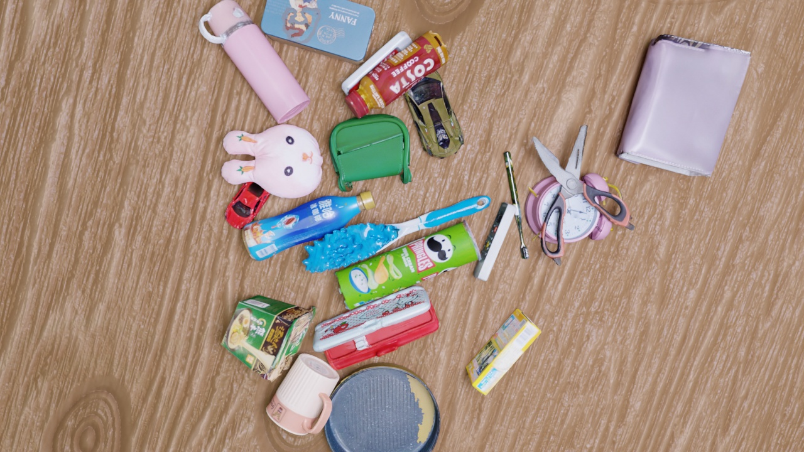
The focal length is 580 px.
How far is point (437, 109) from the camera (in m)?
0.922
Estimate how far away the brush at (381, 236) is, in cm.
94.2
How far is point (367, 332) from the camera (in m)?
0.898
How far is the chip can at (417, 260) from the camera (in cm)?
95.1
